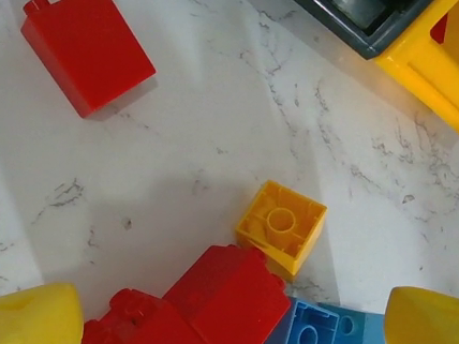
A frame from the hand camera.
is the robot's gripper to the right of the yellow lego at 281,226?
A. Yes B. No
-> B. No
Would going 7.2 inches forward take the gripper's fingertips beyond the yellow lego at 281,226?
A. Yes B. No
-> A. Yes
